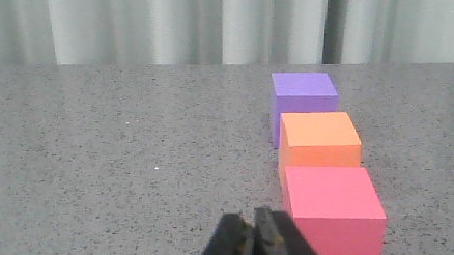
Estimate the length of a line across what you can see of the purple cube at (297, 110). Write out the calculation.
Real size ≈ 6.5 cm
Edges: (271, 110), (336, 110)
Apparent size = 336 - 271 = 65 px
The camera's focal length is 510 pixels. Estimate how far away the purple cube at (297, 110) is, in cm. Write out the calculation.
Depth = focal length * real size / apparent size = 510 * 6.5 / 65 = 51.0 cm
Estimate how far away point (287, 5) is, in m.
0.72
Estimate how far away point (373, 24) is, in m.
0.74
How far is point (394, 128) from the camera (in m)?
0.56
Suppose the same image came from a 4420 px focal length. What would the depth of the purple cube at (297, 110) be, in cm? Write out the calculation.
Depth = focal length * real size / apparent size = 4420 * 6.5 / 65 = 442.0 cm
